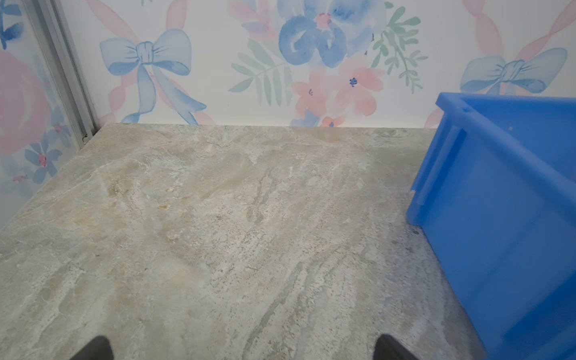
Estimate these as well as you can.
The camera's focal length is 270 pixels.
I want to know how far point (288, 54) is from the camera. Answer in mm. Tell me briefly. From the viewpoint of this photo, point (288, 54) is 424 mm away.
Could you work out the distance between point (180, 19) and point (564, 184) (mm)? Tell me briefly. The straight-line distance between point (180, 19) and point (564, 184) is 426 mm.
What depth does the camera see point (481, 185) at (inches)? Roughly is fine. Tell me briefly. From the viewpoint of this photo, point (481, 185) is 8 in away.
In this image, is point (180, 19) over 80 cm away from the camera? no
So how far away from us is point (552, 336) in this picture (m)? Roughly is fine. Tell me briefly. Point (552, 336) appears at a camera distance of 0.15 m.
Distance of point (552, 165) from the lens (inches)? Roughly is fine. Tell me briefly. The estimated depth of point (552, 165) from the camera is 11 in.
